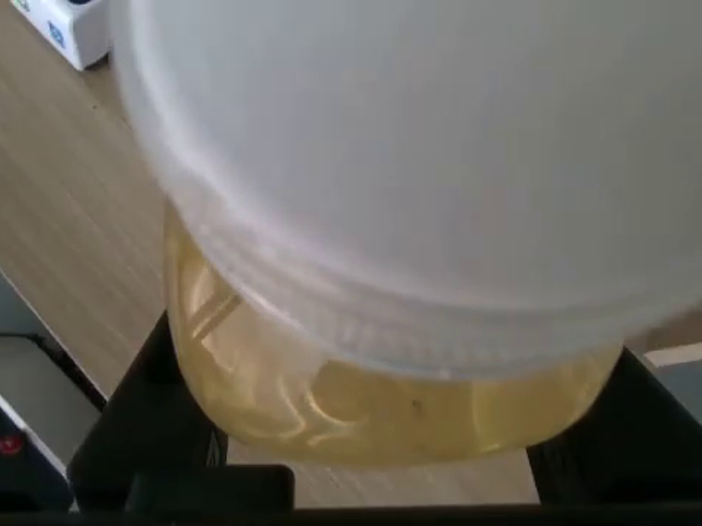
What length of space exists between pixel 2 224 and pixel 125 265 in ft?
0.297

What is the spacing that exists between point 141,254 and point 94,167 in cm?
8.3

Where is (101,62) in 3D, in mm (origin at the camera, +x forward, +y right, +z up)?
(392, -212, 171)

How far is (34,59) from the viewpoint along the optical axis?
0.379 m

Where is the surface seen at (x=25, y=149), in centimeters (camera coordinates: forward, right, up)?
(35.0, -24.9, 8.7)

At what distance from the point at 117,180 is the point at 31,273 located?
9.3 centimetres

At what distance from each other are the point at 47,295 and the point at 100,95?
175mm

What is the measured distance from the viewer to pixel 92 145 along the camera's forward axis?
36.7 centimetres

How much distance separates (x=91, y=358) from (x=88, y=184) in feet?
0.440

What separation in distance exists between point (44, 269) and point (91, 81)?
0.169 metres

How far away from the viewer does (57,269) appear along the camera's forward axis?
0.326 m

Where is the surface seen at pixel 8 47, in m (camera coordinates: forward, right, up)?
(0.376, -0.283, 0.179)

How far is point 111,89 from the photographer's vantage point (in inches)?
15.14

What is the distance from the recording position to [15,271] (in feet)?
1.039

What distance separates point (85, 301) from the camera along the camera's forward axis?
0.324 meters

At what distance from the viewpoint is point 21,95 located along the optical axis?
364 mm

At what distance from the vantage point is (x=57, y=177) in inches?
13.76

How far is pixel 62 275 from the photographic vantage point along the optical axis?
12.83 inches
